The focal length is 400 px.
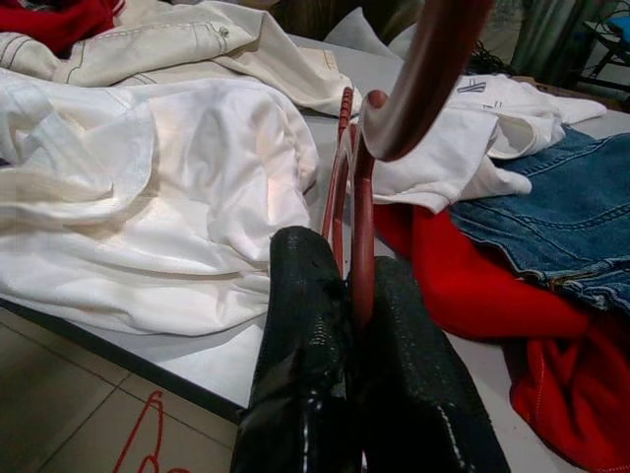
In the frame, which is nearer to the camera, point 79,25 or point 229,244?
point 229,244

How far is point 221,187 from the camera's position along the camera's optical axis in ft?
0.78

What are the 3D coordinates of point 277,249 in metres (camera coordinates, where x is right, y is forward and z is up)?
(-0.008, 0.087, -0.003)

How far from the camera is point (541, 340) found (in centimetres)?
19.2

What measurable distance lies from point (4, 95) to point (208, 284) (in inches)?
6.20

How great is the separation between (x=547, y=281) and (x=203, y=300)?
0.17m

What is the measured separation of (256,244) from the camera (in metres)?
0.22

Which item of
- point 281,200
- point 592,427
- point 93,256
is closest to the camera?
point 592,427

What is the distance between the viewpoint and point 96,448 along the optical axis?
0.80 meters

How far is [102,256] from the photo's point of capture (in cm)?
20.1

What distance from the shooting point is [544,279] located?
0.20 metres

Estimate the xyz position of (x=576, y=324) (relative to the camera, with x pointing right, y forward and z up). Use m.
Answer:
(0.117, 0.177, -0.040)

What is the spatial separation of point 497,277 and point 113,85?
345 millimetres

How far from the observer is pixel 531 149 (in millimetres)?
333

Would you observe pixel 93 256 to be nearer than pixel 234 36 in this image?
Yes

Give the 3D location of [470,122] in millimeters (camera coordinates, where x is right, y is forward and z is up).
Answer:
(100, 256, 73)

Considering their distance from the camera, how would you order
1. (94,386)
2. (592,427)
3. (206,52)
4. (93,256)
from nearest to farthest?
(592,427)
(93,256)
(206,52)
(94,386)

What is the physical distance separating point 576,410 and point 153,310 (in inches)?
7.80

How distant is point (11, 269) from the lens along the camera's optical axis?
0.610ft

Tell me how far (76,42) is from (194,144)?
0.26 m

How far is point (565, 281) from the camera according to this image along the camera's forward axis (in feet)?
0.60

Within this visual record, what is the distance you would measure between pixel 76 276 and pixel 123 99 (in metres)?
0.13
